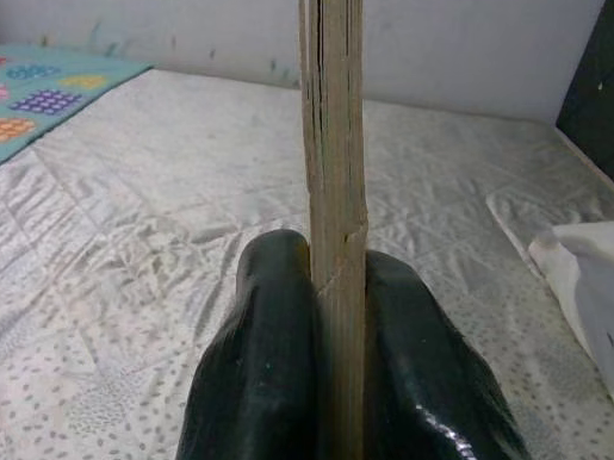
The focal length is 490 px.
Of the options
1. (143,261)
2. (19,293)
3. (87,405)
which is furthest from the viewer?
(143,261)

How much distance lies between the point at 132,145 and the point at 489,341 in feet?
2.515

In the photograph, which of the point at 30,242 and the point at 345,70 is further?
the point at 30,242

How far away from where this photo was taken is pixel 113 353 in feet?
1.771

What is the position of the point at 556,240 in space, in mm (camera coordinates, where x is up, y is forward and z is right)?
(-16, 750, 382)

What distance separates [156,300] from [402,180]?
580 millimetres

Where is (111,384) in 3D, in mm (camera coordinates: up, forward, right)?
(-163, 505, -206)

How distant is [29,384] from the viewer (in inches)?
19.44

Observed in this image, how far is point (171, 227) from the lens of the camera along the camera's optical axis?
30.02 inches

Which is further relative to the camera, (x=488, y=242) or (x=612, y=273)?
(x=488, y=242)

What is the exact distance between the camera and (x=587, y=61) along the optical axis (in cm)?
128.5

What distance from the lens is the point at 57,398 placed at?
1.588 ft

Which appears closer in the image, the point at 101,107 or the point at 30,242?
the point at 30,242

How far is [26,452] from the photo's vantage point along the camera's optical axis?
0.435 m

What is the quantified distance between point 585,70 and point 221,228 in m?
1.090

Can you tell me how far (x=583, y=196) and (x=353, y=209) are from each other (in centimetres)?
112.1

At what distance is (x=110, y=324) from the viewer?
57.5cm

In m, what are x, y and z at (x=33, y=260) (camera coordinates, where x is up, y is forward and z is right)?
(-0.042, 0.660, -0.377)

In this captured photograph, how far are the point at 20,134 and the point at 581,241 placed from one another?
104.3cm

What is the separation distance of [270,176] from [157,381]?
20.14 inches

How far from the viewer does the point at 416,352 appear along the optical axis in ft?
0.211

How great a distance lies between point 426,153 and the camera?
1133 millimetres

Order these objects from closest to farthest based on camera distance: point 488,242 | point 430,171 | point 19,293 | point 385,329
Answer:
point 385,329 → point 19,293 → point 488,242 → point 430,171
